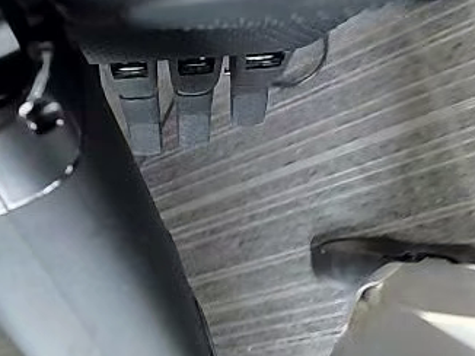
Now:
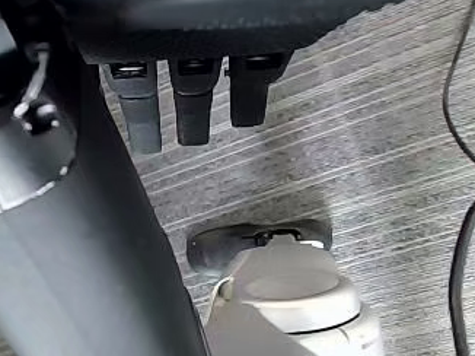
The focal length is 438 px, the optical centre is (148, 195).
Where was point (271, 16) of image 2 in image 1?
on the gripper
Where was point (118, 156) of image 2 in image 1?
on the gripper
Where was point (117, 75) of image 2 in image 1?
on the gripper
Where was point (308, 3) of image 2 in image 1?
on the gripper
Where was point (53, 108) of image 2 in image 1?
on the gripper
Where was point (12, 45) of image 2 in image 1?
on the gripper
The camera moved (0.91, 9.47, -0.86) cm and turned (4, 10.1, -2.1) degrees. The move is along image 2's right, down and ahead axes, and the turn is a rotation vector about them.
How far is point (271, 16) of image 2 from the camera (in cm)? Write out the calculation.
Match in image 1: it moves with the camera, so can't triangulate
Depth by eye ≈ 6.2 cm
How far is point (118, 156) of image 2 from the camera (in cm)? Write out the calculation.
Match in image 1: it moves with the camera, so can't triangulate
Depth by eye ≈ 7.1 cm
